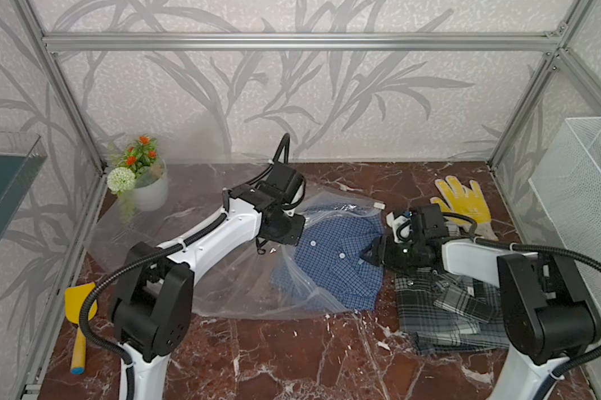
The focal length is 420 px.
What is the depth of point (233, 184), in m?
1.176
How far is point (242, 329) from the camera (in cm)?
91.4
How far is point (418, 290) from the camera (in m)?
0.936
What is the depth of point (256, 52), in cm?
100.5
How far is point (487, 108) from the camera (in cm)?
113.4
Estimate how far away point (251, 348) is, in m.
0.881
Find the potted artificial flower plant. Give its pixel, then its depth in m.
(141, 182), 1.007 m
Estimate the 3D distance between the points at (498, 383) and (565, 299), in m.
0.178
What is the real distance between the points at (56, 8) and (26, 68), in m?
0.150
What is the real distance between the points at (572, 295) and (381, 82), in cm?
69.7
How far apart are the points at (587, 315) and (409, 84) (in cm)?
71.6
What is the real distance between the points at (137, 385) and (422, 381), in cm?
56.4
